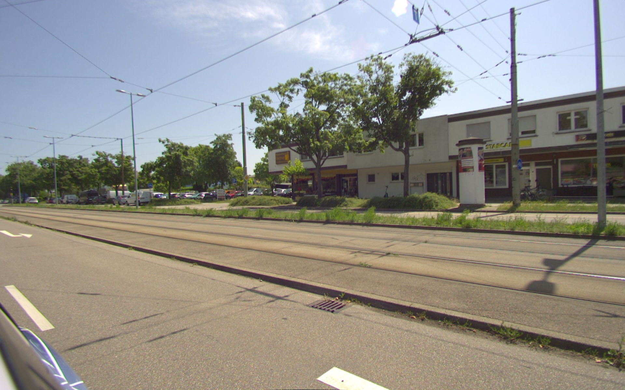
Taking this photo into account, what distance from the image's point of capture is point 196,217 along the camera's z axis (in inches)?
787

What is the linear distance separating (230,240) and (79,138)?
734 inches

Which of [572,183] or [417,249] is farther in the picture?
[572,183]

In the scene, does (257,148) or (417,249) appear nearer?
(417,249)

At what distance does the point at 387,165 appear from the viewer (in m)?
30.4

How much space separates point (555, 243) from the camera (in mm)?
7755

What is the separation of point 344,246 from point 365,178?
87.3 ft

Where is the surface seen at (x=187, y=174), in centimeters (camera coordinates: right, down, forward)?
(-1672, -261, 4542)

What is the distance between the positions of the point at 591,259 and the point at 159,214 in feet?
76.5

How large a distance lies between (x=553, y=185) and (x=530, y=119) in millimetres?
5494

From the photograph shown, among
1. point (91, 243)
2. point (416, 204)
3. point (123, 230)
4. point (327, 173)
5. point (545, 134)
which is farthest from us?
point (327, 173)

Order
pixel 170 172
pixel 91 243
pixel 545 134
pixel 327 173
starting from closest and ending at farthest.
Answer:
1. pixel 91 243
2. pixel 545 134
3. pixel 327 173
4. pixel 170 172

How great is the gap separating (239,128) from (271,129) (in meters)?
10.2

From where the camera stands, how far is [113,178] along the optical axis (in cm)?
5748

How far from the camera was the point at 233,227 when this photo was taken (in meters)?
14.0

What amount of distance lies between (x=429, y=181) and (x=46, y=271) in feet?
95.1

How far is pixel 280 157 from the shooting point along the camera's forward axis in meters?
39.6

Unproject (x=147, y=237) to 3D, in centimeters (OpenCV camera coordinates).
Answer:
(-579, 152, 1175)

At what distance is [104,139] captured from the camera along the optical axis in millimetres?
23559

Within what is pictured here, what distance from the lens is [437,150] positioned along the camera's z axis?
27.3 metres

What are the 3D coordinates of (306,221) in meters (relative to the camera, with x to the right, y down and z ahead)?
(-0.06, 1.18, 14.08)

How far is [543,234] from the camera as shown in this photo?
8.63 metres
